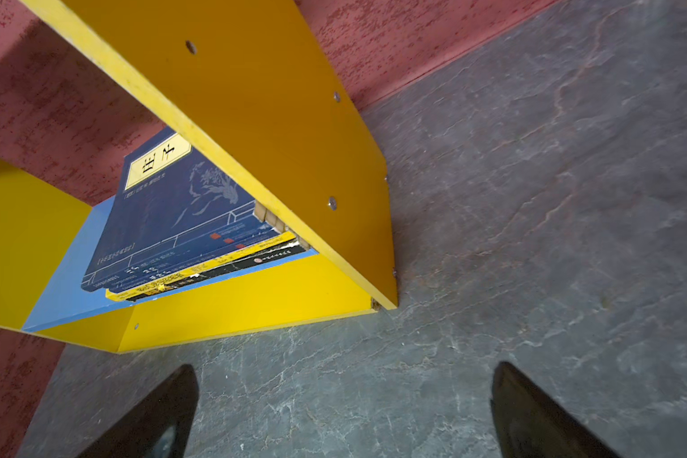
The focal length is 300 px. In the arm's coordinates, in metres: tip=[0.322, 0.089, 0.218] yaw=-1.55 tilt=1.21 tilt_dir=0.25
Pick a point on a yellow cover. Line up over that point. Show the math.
Yellow cover: pixel (152, 287)
Spot straight below the gripper: (474, 434)
Error right in the image ≈ -0.209 m
Error up in the image ≈ 0.098 m
Image right, in the arm's axes = (cos(yaw), sin(yaw)) = (cos(-1.55), sin(-1.55)) = (0.021, -1.000)
Image up, in the arm's axes = (-sin(yaw), cos(yaw)) = (1.000, 0.021)
Move = error right × image right + error up × image up = -0.209 × (0.021, -1.000) + 0.098 × (1.000, 0.021) = (0.094, 0.211) m
New position = tip + move = (0.322, 0.089) + (0.094, 0.211) = (0.416, 0.300) m
Distance to move = √(0.094² + 0.211²) = 0.231 m
Lined up before the move (within 0.02 m)? 0.231 ≥ 0.02, so no
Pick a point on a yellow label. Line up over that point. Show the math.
Yellow label: pixel (172, 148)
Spot straight below the gripper: (474, 434)
Error right in the image ≈ -0.166 m
Error up in the image ≈ 0.194 m
Image right, in the arm's axes = (cos(yaw), sin(yaw)) = (cos(-1.55), sin(-1.55)) = (0.021, -1.000)
Image up, in the arm's axes = (-sin(yaw), cos(yaw)) = (1.000, 0.021)
Move = error right × image right + error up × image up = -0.166 × (0.021, -1.000) + 0.194 × (1.000, 0.021) = (0.191, 0.170) m
New position = tip + move = (0.322, 0.089) + (0.191, 0.170) = (0.513, 0.259) m
Distance to move = √(0.191² + 0.170²) = 0.256 m
Lined up before the move (within 0.02 m)? 0.256 ≥ 0.02, so no
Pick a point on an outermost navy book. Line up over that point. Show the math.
Outermost navy book: pixel (181, 217)
Spot straight below the gripper: (474, 434)
Error right in the image ≈ -0.129 m
Error up in the image ≈ 0.113 m
Image right, in the arm's axes = (cos(yaw), sin(yaw)) = (cos(-1.55), sin(-1.55)) = (0.021, -1.000)
Image up, in the arm's axes = (-sin(yaw), cos(yaw)) = (1.000, 0.021)
Move = error right × image right + error up × image up = -0.129 × (0.021, -1.000) + 0.113 × (1.000, 0.021) = (0.110, 0.131) m
New position = tip + move = (0.322, 0.089) + (0.110, 0.131) = (0.432, 0.220) m
Distance to move = √(0.110² + 0.131²) = 0.171 m
Lined up before the move (within 0.02 m)? 0.171 ≥ 0.02, so no
